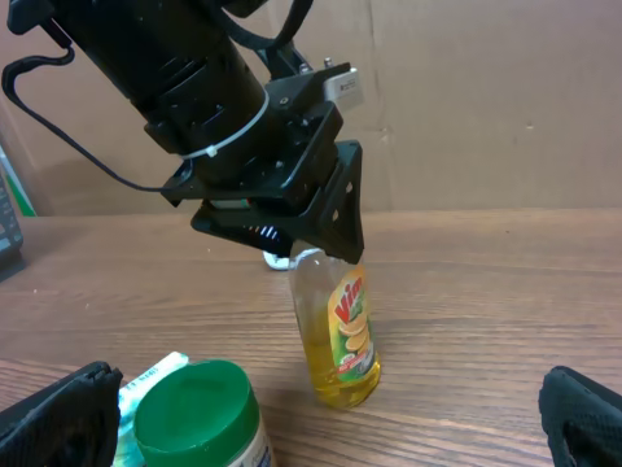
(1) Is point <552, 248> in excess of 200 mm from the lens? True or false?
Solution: True.
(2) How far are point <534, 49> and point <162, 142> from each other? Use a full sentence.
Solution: As the crow flies, point <534, 49> to point <162, 142> is 470 mm.
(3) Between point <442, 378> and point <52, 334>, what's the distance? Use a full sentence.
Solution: From point <442, 378> to point <52, 334> it is 432 mm.
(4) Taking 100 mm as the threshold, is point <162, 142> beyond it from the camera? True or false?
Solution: True.
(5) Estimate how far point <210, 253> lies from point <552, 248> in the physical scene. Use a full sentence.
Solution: The segment joining point <552, 248> and point <210, 253> has a length of 449 mm.
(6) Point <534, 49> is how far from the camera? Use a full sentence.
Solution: The z-distance from the camera to point <534, 49> is 482 mm.
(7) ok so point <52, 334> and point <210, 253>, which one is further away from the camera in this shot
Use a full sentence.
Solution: Of point <52, 334> and point <210, 253>, the one with the larger depth is point <210, 253>.
